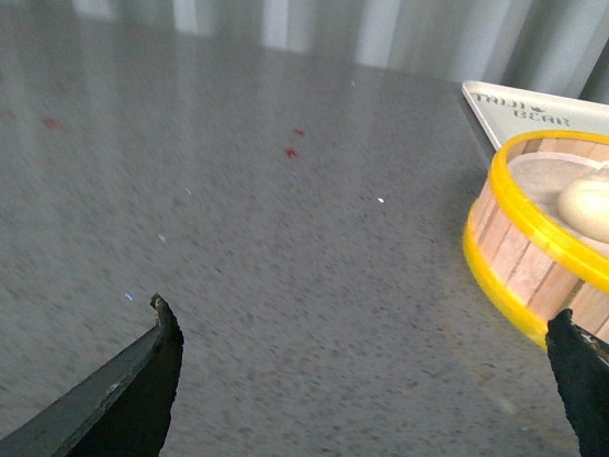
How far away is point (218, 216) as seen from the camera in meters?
0.287

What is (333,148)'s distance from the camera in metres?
0.398

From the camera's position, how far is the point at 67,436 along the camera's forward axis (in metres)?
0.064

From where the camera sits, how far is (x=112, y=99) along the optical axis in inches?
15.71

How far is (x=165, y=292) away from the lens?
0.228 meters

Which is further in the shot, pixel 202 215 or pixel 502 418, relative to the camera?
pixel 202 215

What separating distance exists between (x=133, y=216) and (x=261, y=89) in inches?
10.42

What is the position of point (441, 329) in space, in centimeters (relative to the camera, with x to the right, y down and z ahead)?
(7.7, 5.7, 24.3)

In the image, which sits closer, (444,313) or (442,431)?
(442,431)

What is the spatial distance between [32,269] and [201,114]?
222 millimetres

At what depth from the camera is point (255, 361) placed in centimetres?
20.5

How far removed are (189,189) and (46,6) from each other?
0.467 meters

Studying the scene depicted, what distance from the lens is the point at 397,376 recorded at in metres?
0.212

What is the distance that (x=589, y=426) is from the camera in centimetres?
8.2

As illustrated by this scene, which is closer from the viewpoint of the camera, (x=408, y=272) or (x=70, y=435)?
(x=70, y=435)

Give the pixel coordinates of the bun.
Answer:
(605, 208)

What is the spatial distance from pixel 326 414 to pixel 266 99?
35.3 cm

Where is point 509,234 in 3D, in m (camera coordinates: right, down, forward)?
(0.115, 0.003, 0.240)
